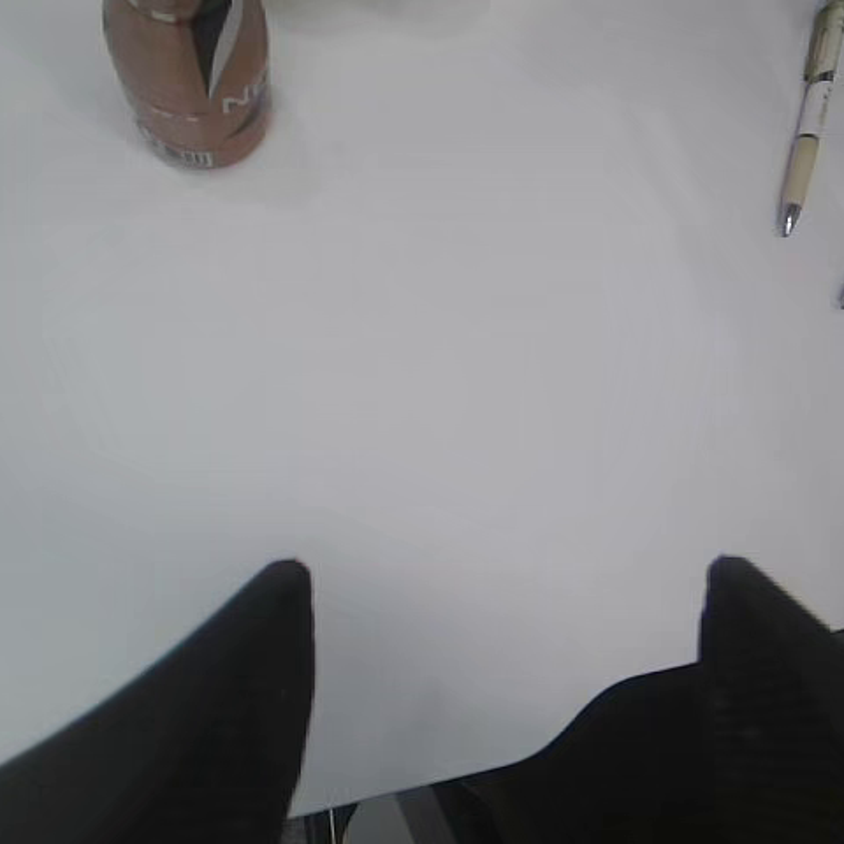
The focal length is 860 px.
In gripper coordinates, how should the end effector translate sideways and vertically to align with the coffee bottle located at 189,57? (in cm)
left: 10.7cm, then up: 7.3cm
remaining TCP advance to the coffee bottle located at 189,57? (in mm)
215mm
